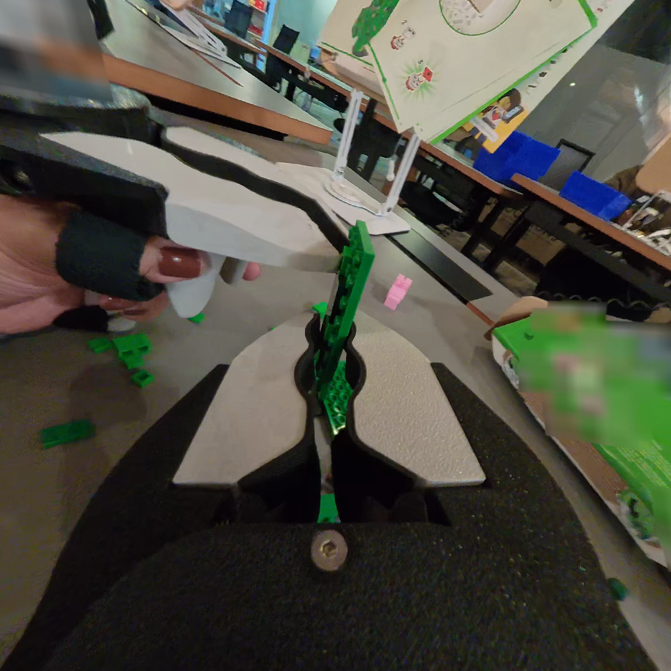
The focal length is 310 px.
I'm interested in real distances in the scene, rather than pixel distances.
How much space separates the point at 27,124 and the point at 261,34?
6725mm

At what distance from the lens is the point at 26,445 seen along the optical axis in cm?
13.0

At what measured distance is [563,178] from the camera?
2.127 m

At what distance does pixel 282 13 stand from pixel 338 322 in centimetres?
668.2

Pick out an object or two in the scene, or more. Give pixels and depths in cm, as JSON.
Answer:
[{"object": "green lego plate", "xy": [355, 281], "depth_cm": 9.5}, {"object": "white stand", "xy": [382, 220], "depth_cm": 53.0}]

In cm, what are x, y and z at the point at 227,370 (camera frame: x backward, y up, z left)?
(-9.3, -1.0, 3.2)

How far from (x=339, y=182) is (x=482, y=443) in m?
0.595

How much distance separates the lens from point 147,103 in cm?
13.4

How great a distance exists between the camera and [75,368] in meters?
0.161

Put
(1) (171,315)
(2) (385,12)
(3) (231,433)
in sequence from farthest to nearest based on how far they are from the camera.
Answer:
1. (2) (385,12)
2. (1) (171,315)
3. (3) (231,433)

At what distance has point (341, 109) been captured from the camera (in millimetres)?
2129

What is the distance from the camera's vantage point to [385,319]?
315mm

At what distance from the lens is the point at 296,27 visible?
4565mm

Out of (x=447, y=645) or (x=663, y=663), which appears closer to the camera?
(x=447, y=645)

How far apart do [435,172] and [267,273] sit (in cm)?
178.6

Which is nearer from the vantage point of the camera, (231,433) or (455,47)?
(231,433)

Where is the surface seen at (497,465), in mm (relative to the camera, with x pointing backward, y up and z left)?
(-67, -28, -35)

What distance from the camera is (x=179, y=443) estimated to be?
71 millimetres
